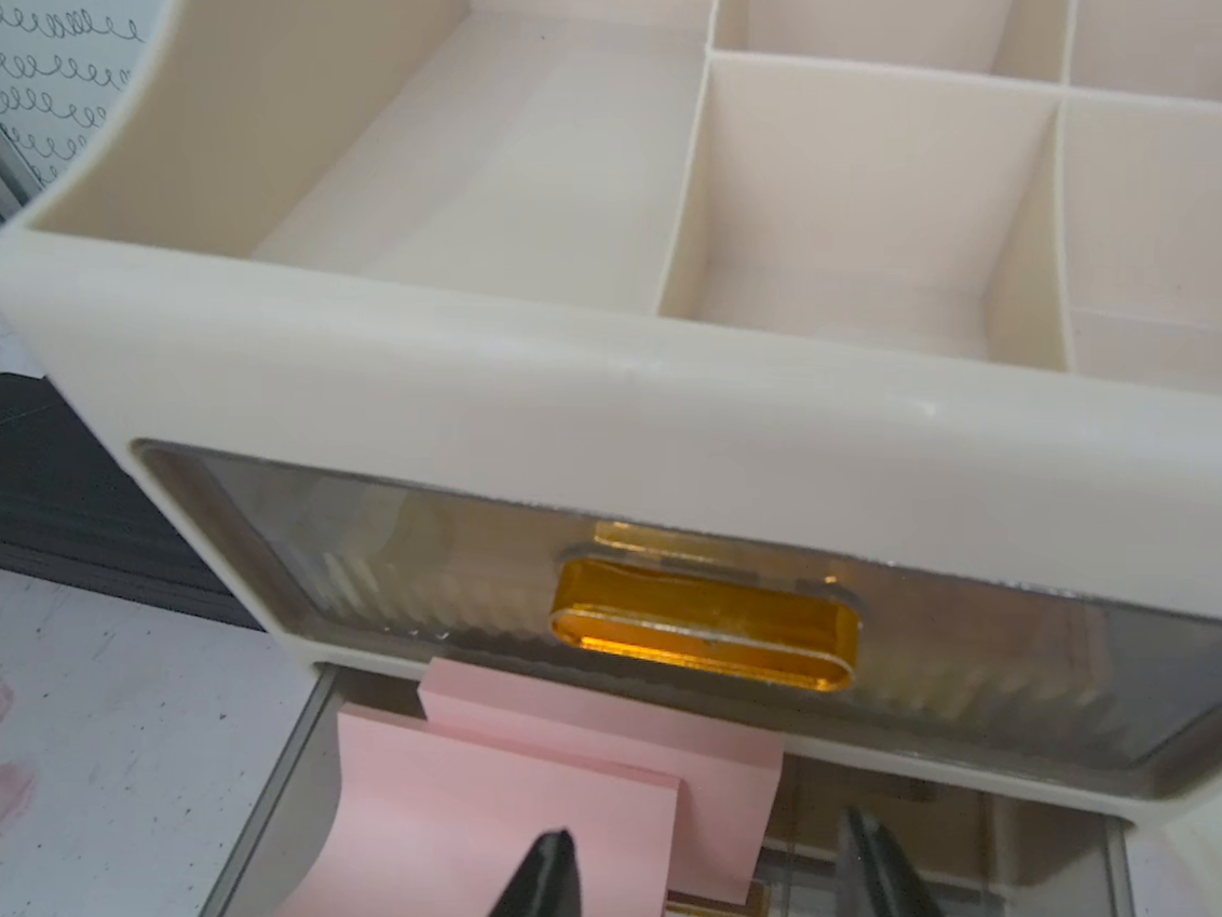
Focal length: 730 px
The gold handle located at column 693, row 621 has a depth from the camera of 0.113 metres.
